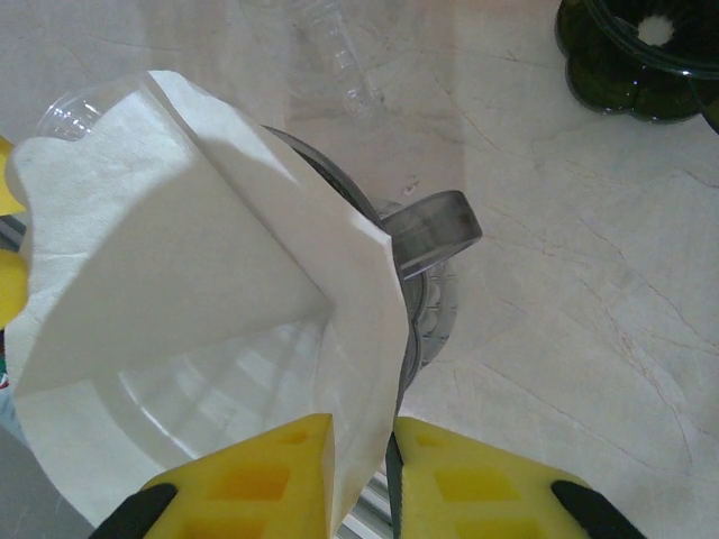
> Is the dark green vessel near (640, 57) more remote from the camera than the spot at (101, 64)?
No
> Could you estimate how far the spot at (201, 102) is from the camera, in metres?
0.092m, roughly.
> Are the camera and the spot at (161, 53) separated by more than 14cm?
Yes
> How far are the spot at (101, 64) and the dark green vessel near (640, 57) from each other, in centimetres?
Best guess: 35.1cm.
